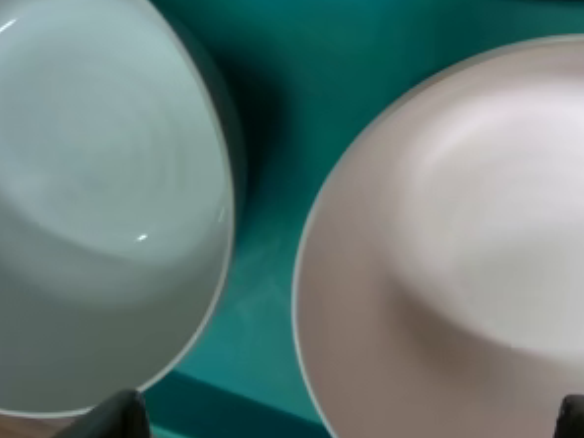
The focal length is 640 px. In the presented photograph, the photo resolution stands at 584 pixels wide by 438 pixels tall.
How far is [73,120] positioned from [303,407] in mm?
113

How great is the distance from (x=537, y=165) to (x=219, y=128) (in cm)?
8.3

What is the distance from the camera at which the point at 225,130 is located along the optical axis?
0.14 metres

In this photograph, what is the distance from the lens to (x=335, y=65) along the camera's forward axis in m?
0.17

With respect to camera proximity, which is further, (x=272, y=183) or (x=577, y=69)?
(x=272, y=183)

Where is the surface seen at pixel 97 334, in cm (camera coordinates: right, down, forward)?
(-5.6, 3.3, 19.0)

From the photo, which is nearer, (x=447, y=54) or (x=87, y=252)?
(x=447, y=54)

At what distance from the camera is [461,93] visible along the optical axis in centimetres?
14.6

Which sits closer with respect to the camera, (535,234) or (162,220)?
(535,234)

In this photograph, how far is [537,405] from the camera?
17.1 centimetres

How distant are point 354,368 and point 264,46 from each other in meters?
0.09

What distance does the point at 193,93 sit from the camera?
18.0 cm

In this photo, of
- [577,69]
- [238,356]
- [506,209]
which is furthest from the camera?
[238,356]

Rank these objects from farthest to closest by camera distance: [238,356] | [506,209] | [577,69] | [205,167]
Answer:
[238,356] → [205,167] → [506,209] → [577,69]

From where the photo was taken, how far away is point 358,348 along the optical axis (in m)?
0.17

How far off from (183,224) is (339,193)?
64mm

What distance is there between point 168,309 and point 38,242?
55mm

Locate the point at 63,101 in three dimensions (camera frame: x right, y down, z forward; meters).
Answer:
(-0.066, -0.035, 0.192)

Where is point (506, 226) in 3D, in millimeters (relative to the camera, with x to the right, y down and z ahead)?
(57, 2, 166)

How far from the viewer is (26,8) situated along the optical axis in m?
0.18

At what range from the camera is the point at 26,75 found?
0.19m

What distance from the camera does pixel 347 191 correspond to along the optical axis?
0.15 metres

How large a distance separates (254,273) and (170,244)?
0.089ft
